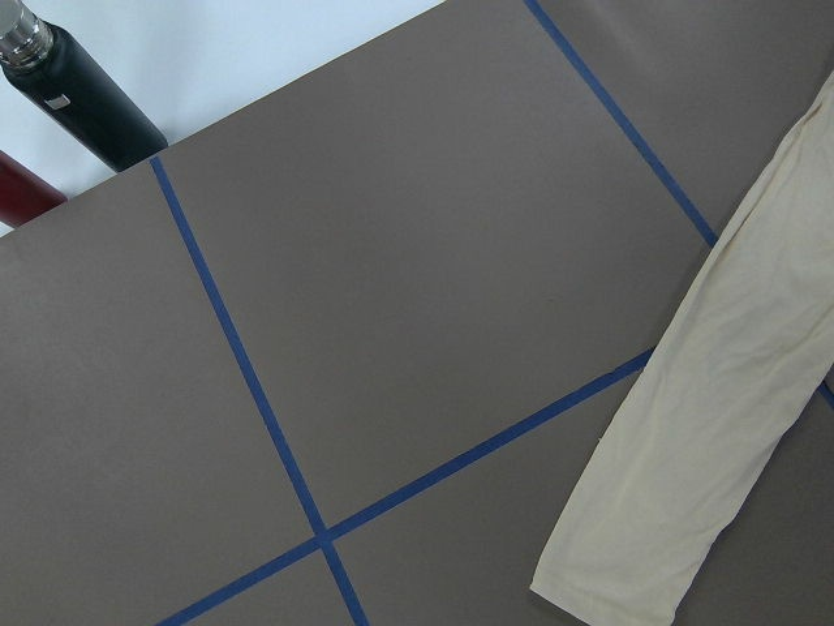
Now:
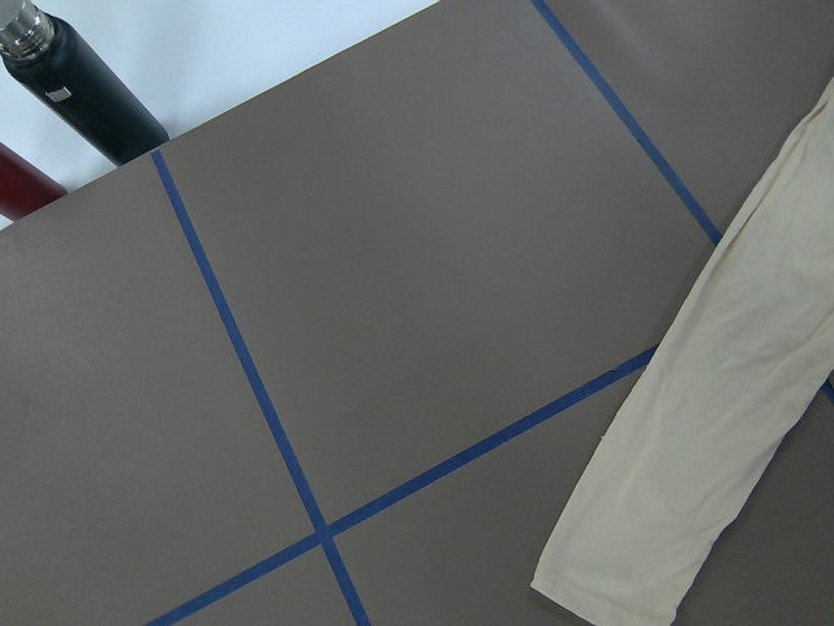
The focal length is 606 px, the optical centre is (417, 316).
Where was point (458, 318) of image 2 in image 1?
[456, 322]
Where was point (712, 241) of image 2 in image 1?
[708, 243]
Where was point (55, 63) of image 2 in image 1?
[54, 71]
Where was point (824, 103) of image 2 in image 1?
[818, 105]
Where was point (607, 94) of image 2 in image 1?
[603, 98]
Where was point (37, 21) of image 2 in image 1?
[35, 29]
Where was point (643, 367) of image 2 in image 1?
[640, 369]
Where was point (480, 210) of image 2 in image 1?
[477, 214]
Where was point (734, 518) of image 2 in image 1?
[732, 519]
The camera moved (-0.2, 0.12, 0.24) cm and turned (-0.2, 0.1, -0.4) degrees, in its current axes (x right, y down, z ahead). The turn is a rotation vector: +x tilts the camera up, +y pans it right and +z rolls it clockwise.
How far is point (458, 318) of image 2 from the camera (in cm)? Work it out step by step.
Same point in image 1: (456, 322)
Lens distortion: small
Without the rotation = (456, 322) rotated by (0.2, -0.1, 0.4) degrees = (455, 320)
Disparity in x = 455 - 458 = -3 px, too small to triangulate
Depth ≈ 51.4 cm
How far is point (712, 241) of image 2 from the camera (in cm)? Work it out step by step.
Same point in image 1: (708, 243)
Lens distortion: small
Without the rotation = (708, 243) rotated by (0.2, -0.1, 0.4) degrees = (707, 243)
Disparity in x = 707 - 712 = -5 px, too small to triangulate
Depth ≈ 50.8 cm
